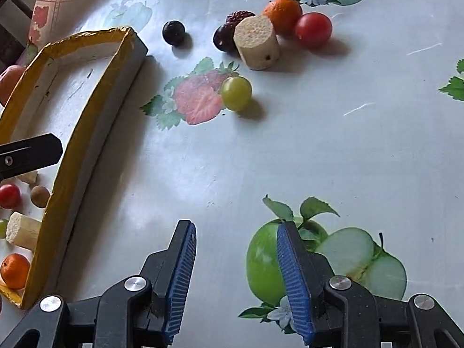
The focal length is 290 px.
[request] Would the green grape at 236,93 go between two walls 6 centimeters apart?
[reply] Yep
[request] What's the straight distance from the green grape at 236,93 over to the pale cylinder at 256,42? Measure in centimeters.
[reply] 4.5 centimeters
